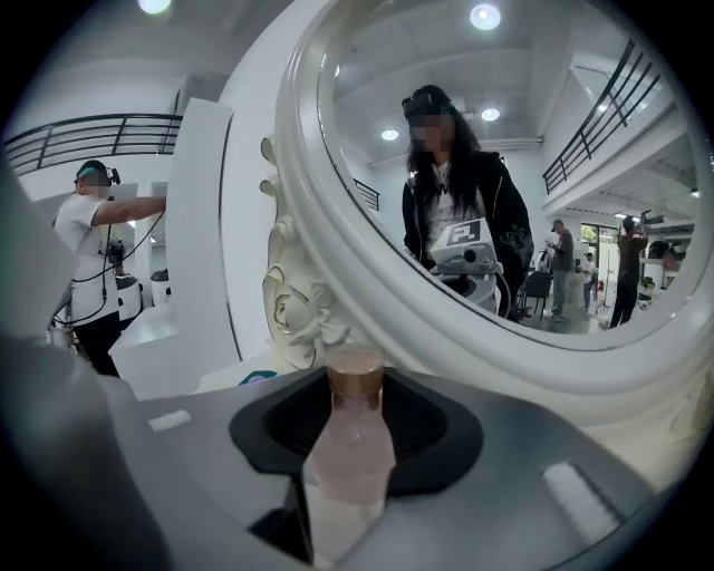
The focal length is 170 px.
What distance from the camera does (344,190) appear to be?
13.5cm

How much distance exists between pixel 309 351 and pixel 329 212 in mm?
144

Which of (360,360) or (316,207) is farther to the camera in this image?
(316,207)

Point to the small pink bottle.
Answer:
[348, 447]

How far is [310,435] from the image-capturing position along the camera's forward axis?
7.4 centimetres

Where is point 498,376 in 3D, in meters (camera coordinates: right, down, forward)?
(0.076, 0.050, 0.069)

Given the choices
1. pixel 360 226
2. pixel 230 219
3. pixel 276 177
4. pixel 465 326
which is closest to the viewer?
pixel 465 326

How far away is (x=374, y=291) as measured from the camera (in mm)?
104

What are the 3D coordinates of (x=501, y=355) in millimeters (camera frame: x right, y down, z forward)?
(79, 39, 71)

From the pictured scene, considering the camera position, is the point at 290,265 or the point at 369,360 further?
the point at 290,265

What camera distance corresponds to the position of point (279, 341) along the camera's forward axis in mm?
211

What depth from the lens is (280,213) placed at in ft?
0.570

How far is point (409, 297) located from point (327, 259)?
6.6 cm

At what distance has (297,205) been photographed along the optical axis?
0.138 m

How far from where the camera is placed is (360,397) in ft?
0.298

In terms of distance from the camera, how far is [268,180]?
0.557 ft

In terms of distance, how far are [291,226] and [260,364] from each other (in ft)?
0.675

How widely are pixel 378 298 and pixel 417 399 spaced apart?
60mm
